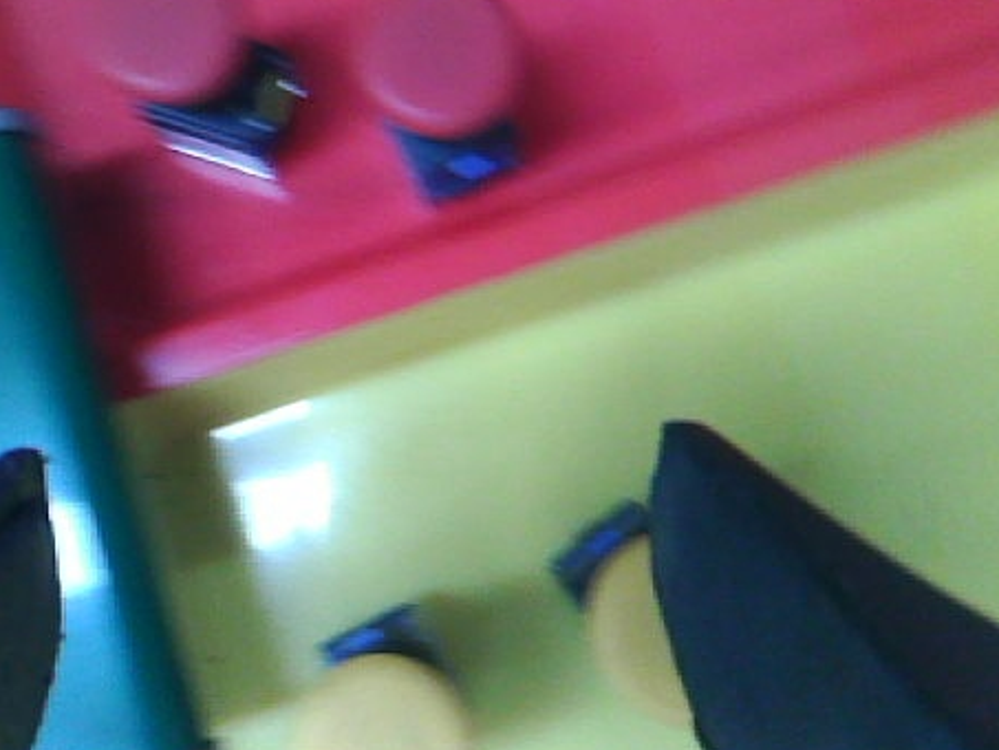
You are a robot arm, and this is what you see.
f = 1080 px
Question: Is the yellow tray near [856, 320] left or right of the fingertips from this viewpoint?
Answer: Right

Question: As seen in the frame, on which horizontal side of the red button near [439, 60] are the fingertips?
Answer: Left

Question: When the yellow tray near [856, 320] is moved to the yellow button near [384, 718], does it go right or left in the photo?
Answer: Left

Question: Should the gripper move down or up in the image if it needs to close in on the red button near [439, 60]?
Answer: Up

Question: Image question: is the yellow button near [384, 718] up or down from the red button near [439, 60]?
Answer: Down

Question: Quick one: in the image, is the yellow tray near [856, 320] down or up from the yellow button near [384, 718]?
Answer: Up

